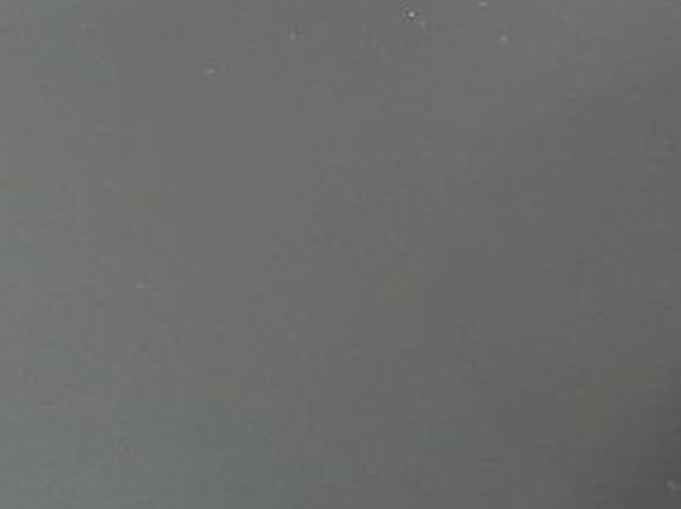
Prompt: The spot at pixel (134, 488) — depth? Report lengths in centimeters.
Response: 39.4 cm

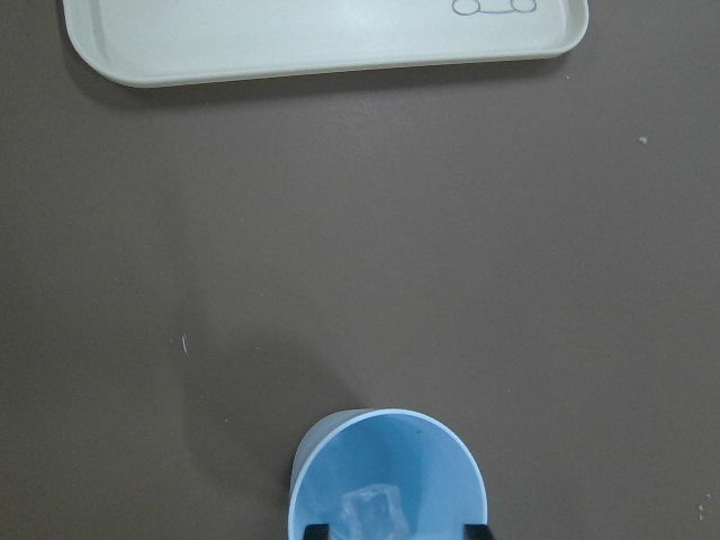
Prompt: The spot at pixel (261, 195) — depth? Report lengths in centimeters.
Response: 28.0 cm

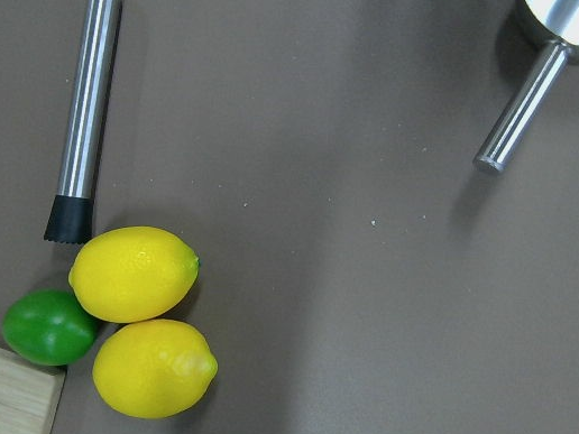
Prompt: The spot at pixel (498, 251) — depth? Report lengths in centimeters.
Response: 37.4 cm

